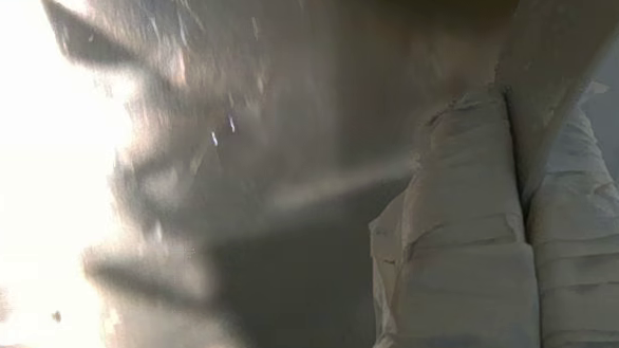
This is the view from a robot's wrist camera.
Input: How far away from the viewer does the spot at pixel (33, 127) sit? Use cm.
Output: approx. 17.2 cm
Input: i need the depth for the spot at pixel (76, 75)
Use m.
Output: approx. 0.166 m
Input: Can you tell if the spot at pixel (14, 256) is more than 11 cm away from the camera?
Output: yes
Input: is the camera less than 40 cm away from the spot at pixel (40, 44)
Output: yes
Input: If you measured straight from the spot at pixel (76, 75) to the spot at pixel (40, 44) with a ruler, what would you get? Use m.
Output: approx. 0.010 m
